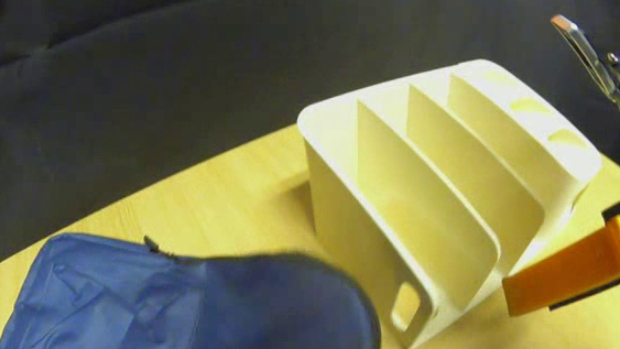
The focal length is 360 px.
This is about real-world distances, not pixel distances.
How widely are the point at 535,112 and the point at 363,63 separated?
328mm

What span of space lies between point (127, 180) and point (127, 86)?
194mm

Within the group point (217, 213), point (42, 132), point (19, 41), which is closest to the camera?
point (19, 41)

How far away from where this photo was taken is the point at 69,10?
292 millimetres

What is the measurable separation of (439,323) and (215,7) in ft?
1.679

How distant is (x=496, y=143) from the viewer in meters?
0.429

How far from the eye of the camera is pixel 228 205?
20.70 inches

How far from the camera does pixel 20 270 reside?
432mm

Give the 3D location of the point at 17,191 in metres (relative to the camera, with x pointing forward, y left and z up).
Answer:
(0.398, 0.437, -0.007)

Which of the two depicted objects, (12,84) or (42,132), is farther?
(42,132)

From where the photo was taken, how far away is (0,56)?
0.270 meters

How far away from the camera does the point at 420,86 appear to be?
1.412ft

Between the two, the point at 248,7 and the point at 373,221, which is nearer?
the point at 373,221

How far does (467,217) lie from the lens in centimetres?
30.9

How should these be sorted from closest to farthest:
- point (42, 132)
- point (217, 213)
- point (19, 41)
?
point (19, 41) < point (42, 132) < point (217, 213)

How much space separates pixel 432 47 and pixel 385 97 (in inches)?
16.22

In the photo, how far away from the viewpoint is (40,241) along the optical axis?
0.479 meters

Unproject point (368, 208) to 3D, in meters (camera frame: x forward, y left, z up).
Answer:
(0.297, -0.050, -0.032)

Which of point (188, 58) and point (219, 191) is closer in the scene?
point (188, 58)

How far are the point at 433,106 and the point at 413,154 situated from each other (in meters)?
0.098

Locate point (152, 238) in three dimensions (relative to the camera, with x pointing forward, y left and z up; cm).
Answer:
(48.2, 23.6, -10.5)

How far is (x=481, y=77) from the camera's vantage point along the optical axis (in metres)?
0.466

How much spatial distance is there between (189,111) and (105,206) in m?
0.241
